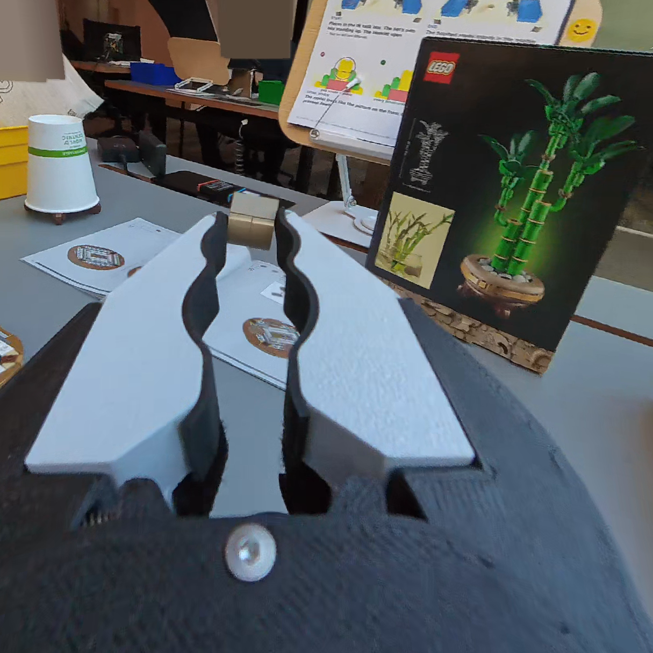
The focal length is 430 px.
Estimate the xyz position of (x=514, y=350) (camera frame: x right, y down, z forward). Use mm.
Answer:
(165, 15, 438)

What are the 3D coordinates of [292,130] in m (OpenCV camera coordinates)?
(-0.048, -0.279, 0.572)

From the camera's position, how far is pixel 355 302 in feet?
0.318

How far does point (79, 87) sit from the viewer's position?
0.527 m

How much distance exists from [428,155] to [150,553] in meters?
0.420

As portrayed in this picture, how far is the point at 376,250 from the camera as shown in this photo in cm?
47.8

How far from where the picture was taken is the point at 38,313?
0.355 meters

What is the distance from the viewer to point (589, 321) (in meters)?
0.550

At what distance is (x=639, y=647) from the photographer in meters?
0.059

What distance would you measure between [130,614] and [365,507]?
0.100 feet

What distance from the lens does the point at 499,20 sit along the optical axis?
1.565 ft

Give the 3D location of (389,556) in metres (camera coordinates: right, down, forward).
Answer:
(0.006, 0.025, 0.057)

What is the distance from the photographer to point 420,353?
0.087m

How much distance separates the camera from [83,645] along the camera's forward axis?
0.152 ft
